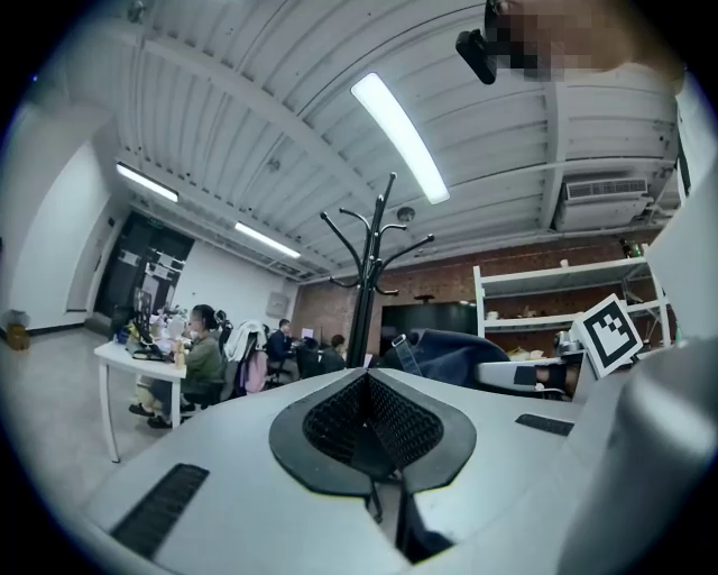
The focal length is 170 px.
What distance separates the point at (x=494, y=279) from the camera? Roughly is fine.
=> 144 centimeters
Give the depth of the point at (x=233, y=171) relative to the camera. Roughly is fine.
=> 168 centimeters
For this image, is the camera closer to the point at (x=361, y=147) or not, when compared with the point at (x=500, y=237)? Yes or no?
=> yes
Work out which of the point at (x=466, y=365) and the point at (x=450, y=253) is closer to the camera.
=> the point at (x=466, y=365)
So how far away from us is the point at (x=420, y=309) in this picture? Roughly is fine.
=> 211 centimeters
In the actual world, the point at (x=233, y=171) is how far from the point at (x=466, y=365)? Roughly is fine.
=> 289 centimeters
